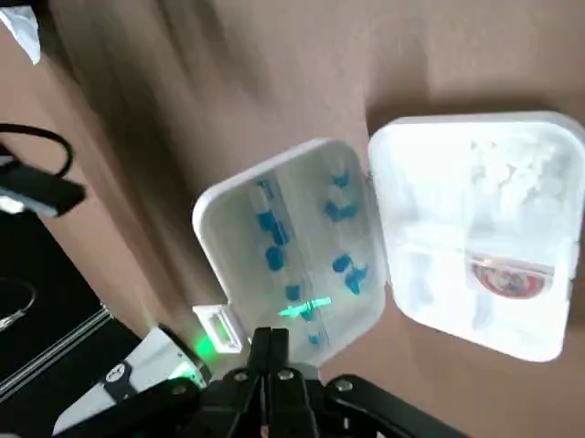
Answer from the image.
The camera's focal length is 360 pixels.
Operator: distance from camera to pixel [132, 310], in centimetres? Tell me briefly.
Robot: In camera coordinates, pixel [132, 310] has a depth of 89.5cm.
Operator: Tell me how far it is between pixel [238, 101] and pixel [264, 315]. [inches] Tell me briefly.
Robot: Going straight from pixel [238, 101] to pixel [264, 315] covers 5.0in.
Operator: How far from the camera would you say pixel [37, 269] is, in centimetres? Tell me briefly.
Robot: From the lens, pixel [37, 269] is about 113.8cm away.
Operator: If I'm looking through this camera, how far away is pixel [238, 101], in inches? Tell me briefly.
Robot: Seen from the camera, pixel [238, 101] lies at a depth of 8.4in.
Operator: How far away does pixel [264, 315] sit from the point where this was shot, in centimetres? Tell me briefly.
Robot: Pixel [264, 315] sits 16.4cm from the camera.
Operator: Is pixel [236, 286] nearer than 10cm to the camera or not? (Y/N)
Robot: N
